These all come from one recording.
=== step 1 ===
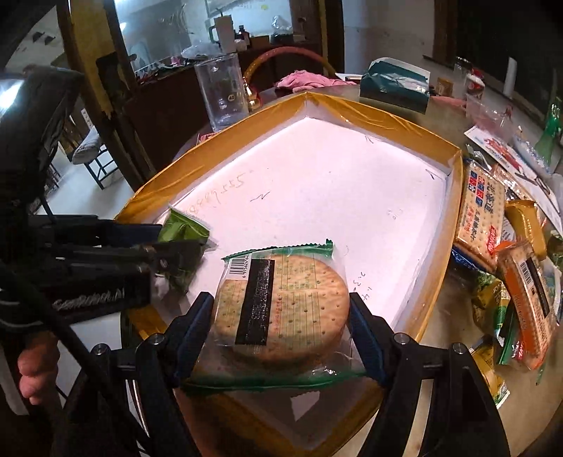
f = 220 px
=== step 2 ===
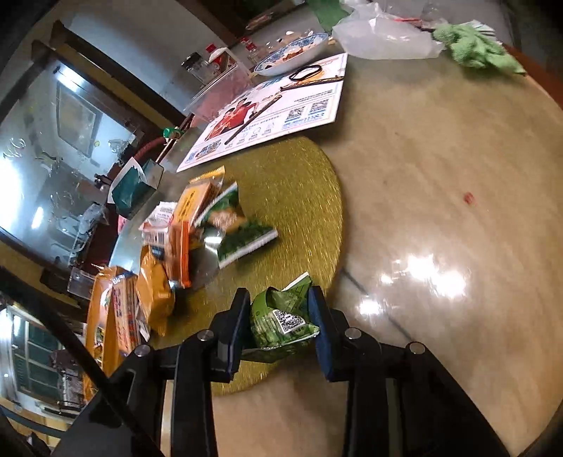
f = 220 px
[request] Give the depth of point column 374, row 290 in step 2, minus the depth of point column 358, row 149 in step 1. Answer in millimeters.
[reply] -100 millimetres
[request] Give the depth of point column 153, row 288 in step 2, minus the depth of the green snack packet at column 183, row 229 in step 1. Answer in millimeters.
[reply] 26 millimetres
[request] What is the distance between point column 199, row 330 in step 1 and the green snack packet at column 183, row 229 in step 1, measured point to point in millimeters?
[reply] 87 millimetres
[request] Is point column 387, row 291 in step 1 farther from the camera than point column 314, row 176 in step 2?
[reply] no
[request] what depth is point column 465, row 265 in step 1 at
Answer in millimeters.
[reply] 130 millimetres
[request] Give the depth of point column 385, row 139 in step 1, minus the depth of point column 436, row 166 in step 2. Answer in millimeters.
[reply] 102 millimetres
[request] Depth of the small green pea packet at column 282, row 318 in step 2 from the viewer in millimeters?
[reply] 98 millimetres
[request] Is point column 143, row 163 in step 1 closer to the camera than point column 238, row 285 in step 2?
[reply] no
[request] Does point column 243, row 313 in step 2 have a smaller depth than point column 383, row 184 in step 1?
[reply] yes
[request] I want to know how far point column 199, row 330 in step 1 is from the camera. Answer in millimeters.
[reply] 86 millimetres
